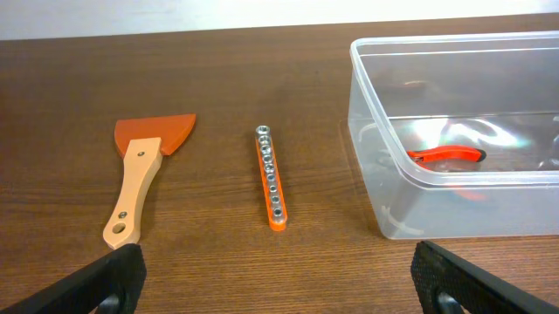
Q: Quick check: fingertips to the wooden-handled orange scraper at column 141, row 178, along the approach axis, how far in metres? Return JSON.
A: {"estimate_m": 0.167}
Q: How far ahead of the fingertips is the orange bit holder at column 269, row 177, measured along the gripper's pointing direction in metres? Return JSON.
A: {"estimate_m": 0.164}
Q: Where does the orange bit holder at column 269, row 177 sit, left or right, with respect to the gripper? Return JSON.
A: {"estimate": "left"}
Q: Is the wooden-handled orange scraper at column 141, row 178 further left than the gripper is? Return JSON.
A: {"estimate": true}
